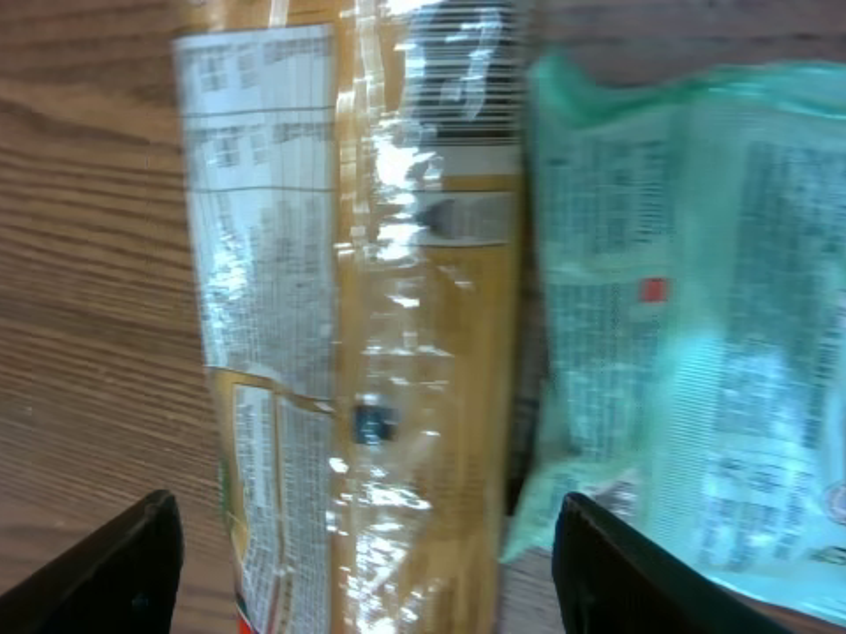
Would you say the packet at (x=735, y=182) is left or right of the gripper?
right
how much further does the gripper need to advance to be level with the packet at (x=735, y=182)
5 cm
Which vertical adjustment, up or down in the camera picture, aims the jaws straight at the packet at (x=735, y=182)?
up
